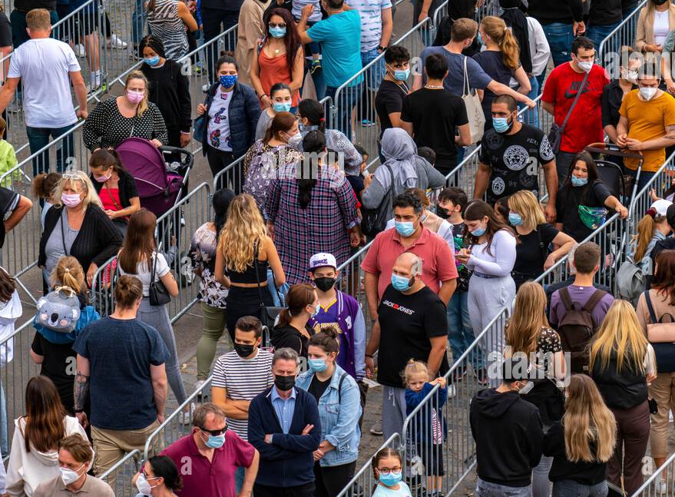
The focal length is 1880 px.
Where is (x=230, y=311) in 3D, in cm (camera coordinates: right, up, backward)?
(-75, -45, -1328)

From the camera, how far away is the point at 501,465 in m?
11.1

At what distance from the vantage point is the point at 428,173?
14.2m

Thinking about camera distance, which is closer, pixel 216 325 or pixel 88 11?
pixel 216 325

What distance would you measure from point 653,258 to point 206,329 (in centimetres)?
325

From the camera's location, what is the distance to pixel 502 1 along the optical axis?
16404 mm

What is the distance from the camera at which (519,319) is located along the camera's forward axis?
38.6 feet

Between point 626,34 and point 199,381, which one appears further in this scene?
point 626,34

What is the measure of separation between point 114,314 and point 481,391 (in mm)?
2401

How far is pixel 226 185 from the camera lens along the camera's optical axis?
15525 mm

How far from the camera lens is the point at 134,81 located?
1471cm

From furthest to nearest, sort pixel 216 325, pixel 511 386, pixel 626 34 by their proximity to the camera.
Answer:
pixel 626 34, pixel 216 325, pixel 511 386

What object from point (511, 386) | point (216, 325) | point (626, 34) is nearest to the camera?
point (511, 386)

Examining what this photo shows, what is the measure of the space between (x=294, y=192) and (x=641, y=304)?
9.70ft

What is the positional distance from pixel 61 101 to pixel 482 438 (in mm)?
6238

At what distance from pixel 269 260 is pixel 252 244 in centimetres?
18

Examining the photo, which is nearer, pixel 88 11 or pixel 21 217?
pixel 21 217

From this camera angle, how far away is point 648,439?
40.7 ft

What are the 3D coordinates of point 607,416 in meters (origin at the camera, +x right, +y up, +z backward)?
(1.57, -0.98, -11.00)

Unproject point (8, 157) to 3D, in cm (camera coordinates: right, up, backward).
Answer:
(-265, 74, -1507)

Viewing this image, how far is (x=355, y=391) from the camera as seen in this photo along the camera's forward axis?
11599 mm

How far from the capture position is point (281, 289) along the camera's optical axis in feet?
43.9

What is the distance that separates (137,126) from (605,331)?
190 inches
